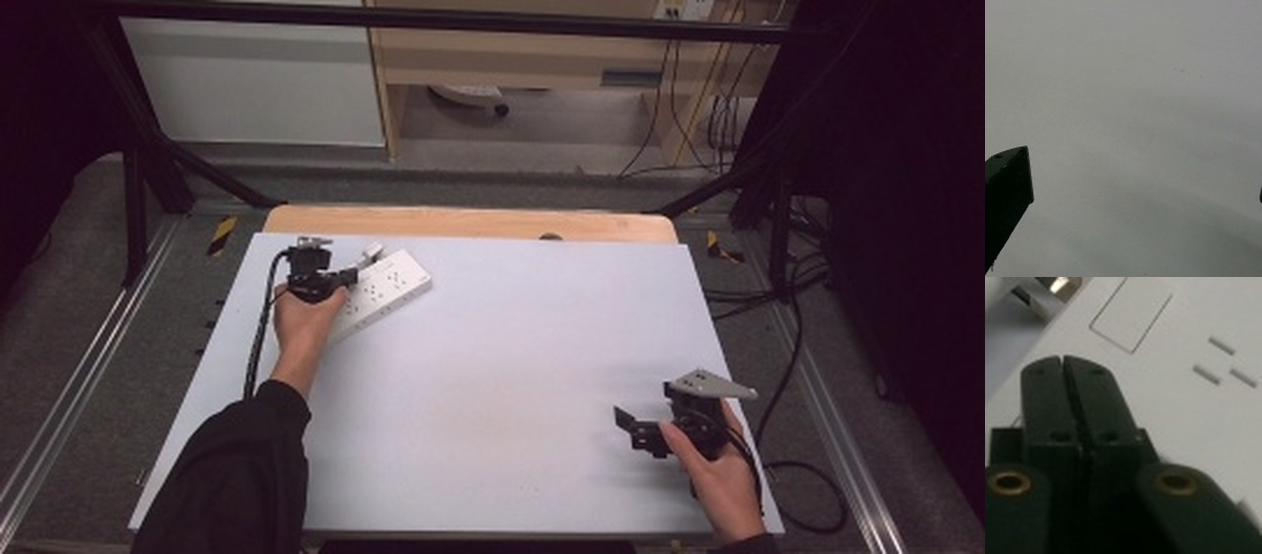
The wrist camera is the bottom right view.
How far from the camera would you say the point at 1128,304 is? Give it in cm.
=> Approximately 14.8 centimetres.
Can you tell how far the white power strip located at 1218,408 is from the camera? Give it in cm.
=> Maybe 14.2 centimetres.
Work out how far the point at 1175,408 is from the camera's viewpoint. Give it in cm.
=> The camera is 13.7 centimetres from the point at 1175,408.
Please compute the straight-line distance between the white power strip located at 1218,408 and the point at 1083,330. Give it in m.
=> The distance is about 0.041 metres.
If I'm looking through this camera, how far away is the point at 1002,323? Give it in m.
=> The camera is 0.163 metres from the point at 1002,323.
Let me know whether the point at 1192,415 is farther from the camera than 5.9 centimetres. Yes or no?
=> Yes
